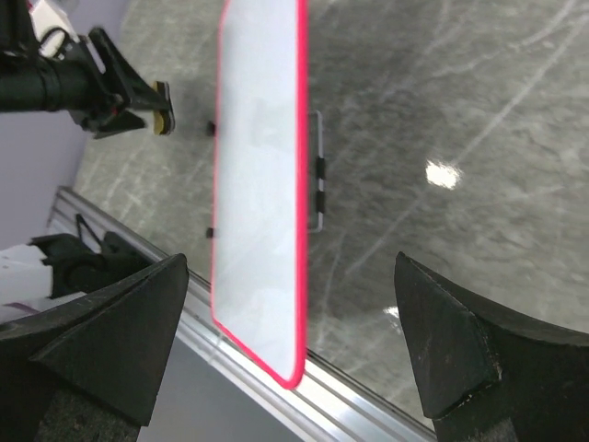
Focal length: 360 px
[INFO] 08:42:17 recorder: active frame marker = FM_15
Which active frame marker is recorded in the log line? FM_15
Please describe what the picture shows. A flat white panel with a pinkish-red edge stands on a grey streaked surface beside a metal rail, with dark gripper jaws in the lower corners and black robotic equipment at the left.
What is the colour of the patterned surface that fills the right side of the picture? Grey with lighter streaks
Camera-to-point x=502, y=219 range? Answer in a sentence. Point x=502, y=219 has a depth from the camera of 34.3 centimeters.
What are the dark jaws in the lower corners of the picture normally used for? They are normally used for grasping and holding objects.
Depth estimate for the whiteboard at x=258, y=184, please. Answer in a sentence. The range from the camera to the whiteboard at x=258, y=184 is 29.7 centimeters.
